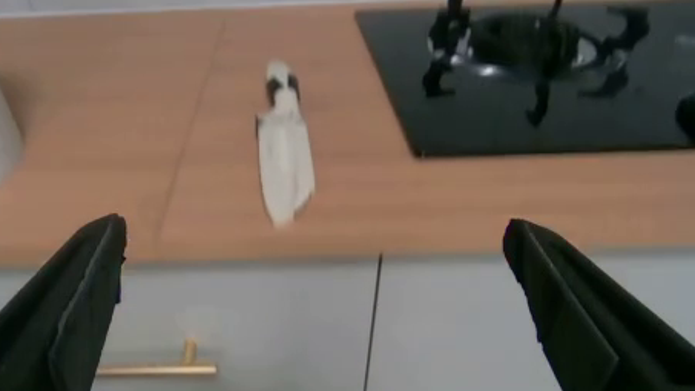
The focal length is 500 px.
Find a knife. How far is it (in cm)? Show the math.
Pixel: (284, 144)
Endpoints: (258, 145), (309, 139)
Size in pixels = sqrt((309 - 258)**2 + (145 - 139)**2) = 51 px
True size ~ 4.1 cm
Distance = focal length * true size / size in pixels = 500 * 4.1 / 51 = 40.2 cm
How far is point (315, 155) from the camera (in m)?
0.410
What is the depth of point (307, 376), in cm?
45.9
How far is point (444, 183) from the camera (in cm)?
37.2
